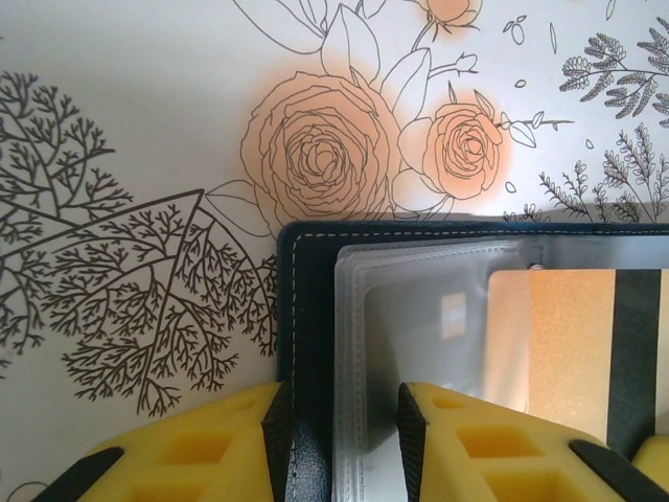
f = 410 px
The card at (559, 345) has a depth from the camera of 12.9 centimetres.
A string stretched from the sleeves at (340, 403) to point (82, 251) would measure 6.3 centimetres.
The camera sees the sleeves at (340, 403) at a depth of 9.5 centimetres.
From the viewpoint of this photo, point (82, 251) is 7.7 centimetres away.
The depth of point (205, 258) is 8.6 centimetres.
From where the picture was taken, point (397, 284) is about 9.8 centimetres away.
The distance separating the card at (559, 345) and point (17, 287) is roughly 14.3 centimetres.
